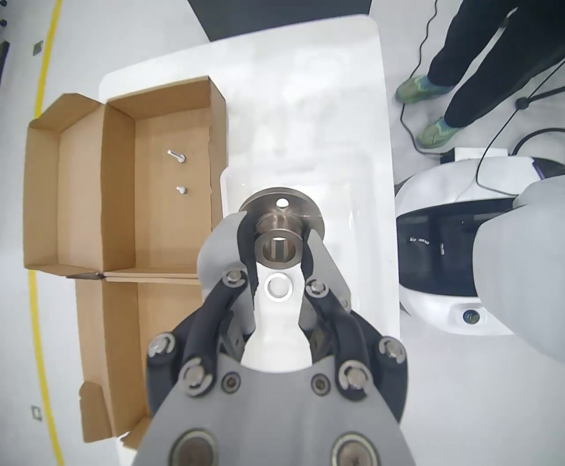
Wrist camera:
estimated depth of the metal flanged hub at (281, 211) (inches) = 4.7
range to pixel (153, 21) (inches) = 49.7
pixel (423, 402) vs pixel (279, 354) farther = pixel (423, 402)
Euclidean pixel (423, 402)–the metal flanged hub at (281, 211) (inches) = 52.1
